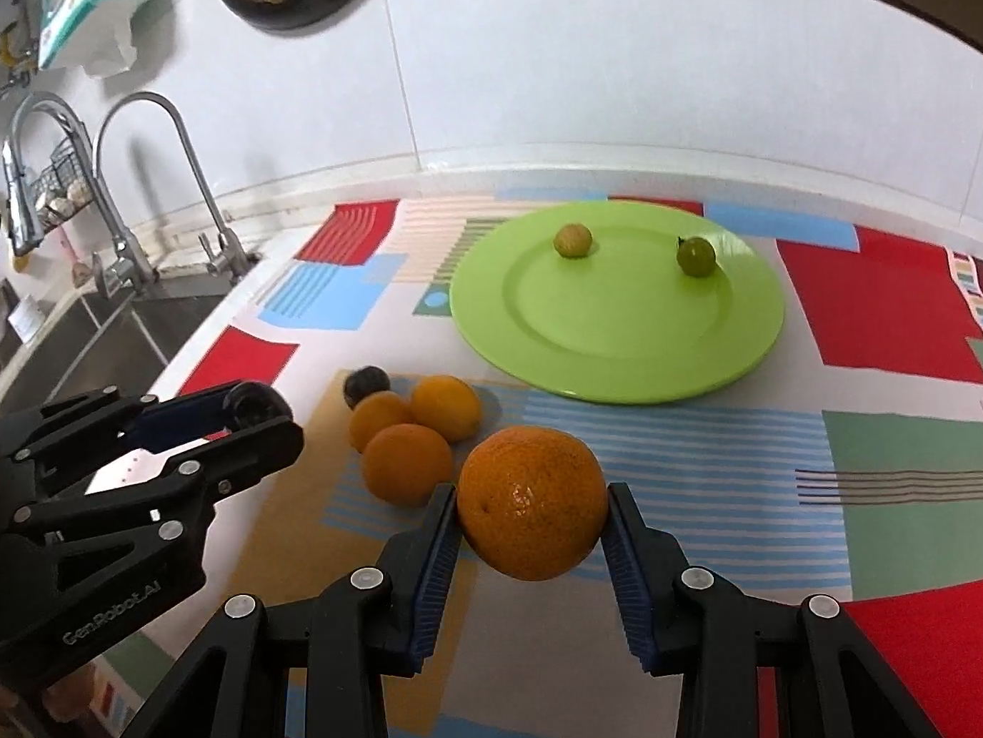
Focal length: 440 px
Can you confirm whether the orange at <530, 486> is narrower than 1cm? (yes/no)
no
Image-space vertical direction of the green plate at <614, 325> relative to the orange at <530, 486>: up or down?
up
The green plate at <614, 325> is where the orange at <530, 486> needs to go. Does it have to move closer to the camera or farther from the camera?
farther
